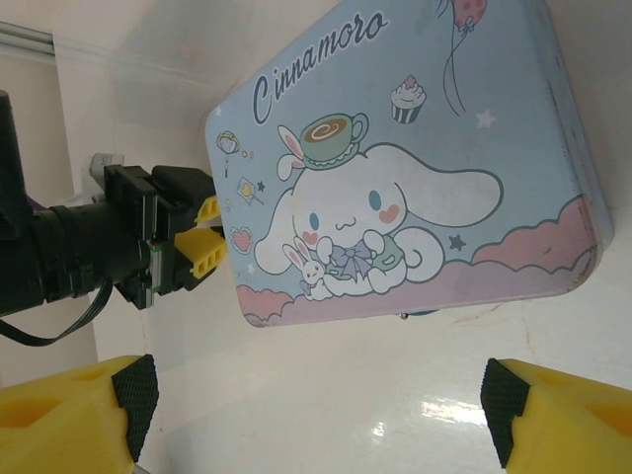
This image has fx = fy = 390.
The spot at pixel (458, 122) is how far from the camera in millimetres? Close to 130 mm.
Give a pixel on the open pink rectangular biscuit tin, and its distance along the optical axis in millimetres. I can't see the open pink rectangular biscuit tin here.
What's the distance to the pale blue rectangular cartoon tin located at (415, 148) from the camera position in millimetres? Maybe 141 mm.
